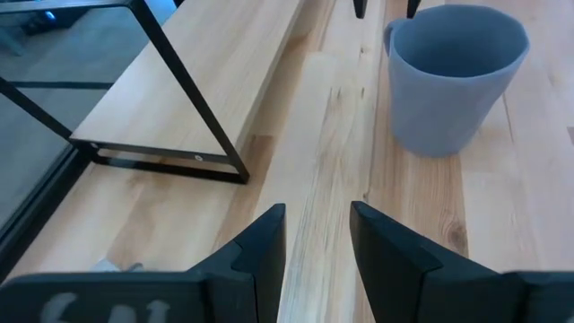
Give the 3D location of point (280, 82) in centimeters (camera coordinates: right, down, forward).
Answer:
(-1.2, -10.4, 36.6)

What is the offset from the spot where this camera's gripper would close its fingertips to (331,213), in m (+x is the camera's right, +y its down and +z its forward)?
(0.026, 0.024, 0.142)

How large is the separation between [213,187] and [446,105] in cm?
21.6

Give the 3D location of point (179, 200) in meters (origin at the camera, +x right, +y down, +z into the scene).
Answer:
(-0.110, 0.036, 0.290)

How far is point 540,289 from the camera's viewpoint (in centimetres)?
3.4

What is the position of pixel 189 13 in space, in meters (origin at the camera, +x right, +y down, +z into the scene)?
(-0.146, -0.221, 0.421)

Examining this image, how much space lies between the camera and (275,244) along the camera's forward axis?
78 mm

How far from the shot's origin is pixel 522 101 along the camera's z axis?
28.0 cm

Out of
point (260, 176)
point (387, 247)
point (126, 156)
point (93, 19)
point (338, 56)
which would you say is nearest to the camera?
point (387, 247)

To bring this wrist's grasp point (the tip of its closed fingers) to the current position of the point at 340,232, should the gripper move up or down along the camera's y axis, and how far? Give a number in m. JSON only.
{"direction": "down", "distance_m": 0.037}

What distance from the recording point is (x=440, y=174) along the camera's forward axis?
25.3 cm

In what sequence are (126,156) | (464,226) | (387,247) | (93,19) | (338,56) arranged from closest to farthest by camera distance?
(387,247), (464,226), (126,156), (338,56), (93,19)

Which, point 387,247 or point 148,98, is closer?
point 387,247

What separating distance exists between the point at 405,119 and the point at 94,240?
312 millimetres

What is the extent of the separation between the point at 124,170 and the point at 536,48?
48.0 cm

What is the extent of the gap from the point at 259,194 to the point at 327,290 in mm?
106

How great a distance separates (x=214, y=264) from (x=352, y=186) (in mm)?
214

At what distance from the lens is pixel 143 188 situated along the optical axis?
1.009ft

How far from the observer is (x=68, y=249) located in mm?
281

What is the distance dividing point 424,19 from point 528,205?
167mm

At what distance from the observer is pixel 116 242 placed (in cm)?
27.6

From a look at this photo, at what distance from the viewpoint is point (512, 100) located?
28.4cm

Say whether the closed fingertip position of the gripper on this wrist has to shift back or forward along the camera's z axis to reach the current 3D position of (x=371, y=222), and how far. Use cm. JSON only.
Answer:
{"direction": "back", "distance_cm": 2.5}

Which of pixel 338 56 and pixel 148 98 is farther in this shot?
pixel 338 56

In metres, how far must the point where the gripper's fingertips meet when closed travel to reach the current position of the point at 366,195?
0.157

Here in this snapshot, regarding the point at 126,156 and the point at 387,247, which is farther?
the point at 126,156

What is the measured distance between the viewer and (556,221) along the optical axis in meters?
0.214
